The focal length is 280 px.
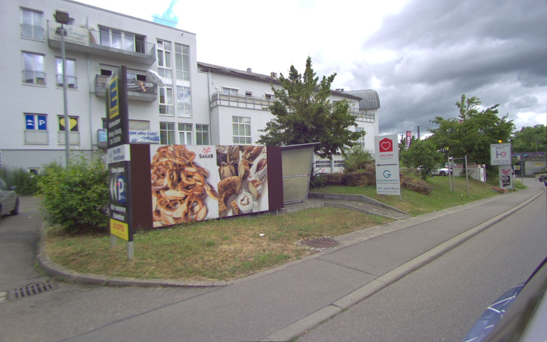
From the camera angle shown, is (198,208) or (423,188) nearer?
(198,208)

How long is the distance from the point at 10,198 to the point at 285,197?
980 cm

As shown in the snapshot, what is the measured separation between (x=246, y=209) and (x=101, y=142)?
19324 millimetres

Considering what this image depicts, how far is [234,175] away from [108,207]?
11.4 feet

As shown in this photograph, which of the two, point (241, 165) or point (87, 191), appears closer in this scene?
point (87, 191)

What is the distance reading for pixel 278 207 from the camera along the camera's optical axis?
9615 millimetres

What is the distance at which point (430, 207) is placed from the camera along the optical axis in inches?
429

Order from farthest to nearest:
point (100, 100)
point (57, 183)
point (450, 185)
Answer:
point (100, 100), point (450, 185), point (57, 183)

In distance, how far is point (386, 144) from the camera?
11809 millimetres

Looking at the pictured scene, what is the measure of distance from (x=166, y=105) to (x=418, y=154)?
881 inches

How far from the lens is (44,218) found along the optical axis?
615cm

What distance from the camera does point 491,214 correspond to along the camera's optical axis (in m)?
9.39

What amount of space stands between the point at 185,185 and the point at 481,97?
106 feet

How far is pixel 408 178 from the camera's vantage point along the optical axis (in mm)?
14821

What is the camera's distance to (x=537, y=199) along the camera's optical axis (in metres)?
16.0

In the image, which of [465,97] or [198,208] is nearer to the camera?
[198,208]

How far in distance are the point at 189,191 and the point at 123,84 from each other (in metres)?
3.84

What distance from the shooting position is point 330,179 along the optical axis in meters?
15.3

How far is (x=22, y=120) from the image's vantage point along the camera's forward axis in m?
21.2

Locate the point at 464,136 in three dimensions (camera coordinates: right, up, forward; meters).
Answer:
(20.87, 3.18, 30.30)

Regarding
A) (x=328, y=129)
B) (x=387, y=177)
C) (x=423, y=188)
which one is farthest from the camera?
(x=423, y=188)

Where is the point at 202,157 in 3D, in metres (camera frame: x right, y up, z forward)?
(-1.90, 0.27, 8.03)

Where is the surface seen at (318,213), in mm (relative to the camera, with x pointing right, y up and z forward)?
(1500, -1360, 8780)
